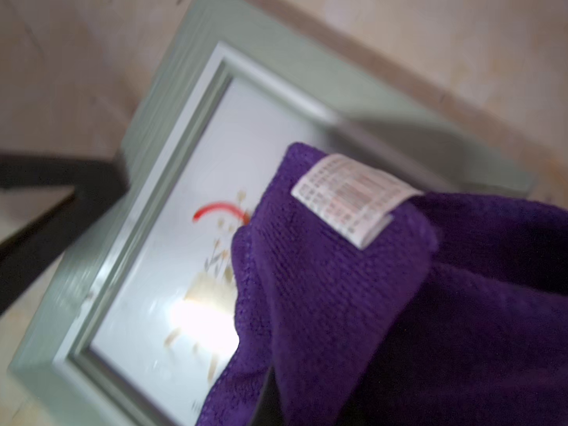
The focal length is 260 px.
Question: To set a cup at the far right of the pair in the image, next to which object should it go, the red squiggle or the white tag @ (x=351, y=194)?
Answer: The white tag.

Question: If the white tag @ (x=351, y=194) were spun around to face directly toward the red squiggle, which side of the picture would it be facing, right or left?
Answer: Left.

Question: If this scene were split into depth-ordered layers for compositing, would the layer for the red squiggle sit above the layer for the white tag @ (x=351, y=194)?
Answer: No.

